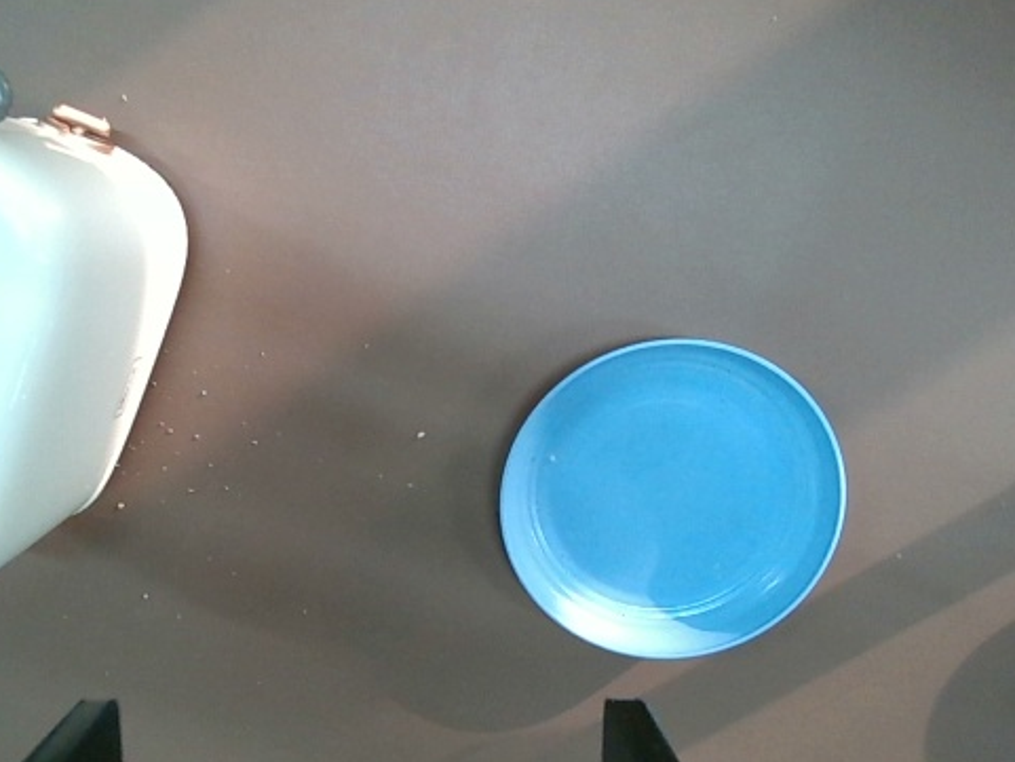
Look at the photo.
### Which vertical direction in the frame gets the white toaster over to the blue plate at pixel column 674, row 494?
down

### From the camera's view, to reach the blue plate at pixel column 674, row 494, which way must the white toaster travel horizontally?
right

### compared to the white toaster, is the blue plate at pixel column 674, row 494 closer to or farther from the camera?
farther

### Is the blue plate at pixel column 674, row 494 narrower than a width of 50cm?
Yes.

